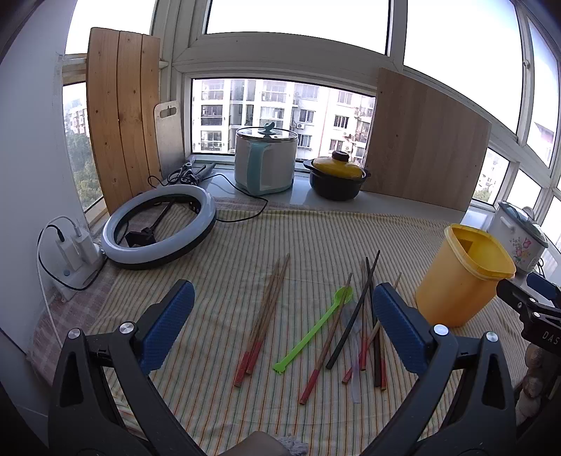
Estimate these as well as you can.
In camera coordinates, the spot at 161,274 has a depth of 29.9 cm.
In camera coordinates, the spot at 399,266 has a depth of 38.3 cm.
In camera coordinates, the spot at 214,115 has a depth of 66.8 cm.
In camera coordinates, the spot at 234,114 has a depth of 66.6 cm.
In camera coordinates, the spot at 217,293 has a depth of 29.5 cm.
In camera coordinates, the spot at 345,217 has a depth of 51.4 cm.
